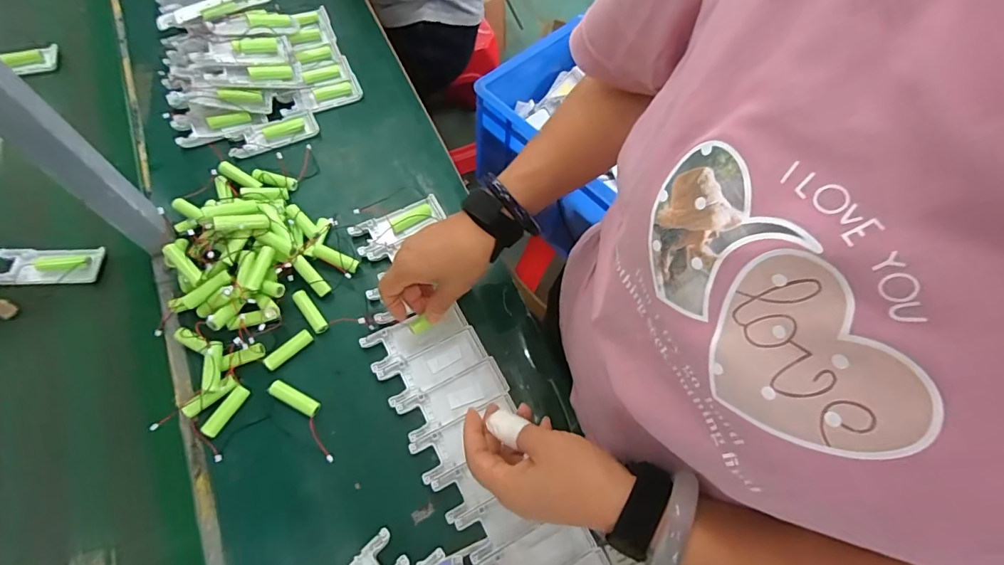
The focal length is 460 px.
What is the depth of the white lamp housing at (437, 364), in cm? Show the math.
Edge pixels: (381, 380), (477, 336)
Actual size ~ 10.6 cm
Apparent size = sqrt((477 - 381)**2 + (380 - 336)**2) = 106 px
Distance from the camera = focal length * actual size / apparent size = 460 * 10.6 / 106 = 46.0 cm
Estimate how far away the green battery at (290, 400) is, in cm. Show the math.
Edge pixels: (270, 384), (317, 412)
Actual size ~ 5.2 cm
Apparent size = sqrt((317 - 270)**2 + (412 - 384)**2) = 55 px
Distance from the camera = focal length * actual size / apparent size = 460 * 5.2 / 55 = 43.5 cm
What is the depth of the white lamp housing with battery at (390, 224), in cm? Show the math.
Edge pixels: (357, 250), (445, 214)
Actual size ~ 11.0 cm
Apparent size = sqrt((445 - 357)**2 + (250 - 214)**2) = 95 px
Distance from the camera = focal length * actual size / apparent size = 460 * 11.0 / 95 = 53.3 cm
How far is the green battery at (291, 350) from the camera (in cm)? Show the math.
Edge pixels: (265, 367), (311, 333)
Actual size ~ 5.7 cm
Apparent size = sqrt((311 - 265)**2 + (367 - 333)**2) = 57 px
Distance from the camera = focal length * actual size / apparent size = 460 * 5.7 / 57 = 46.0 cm
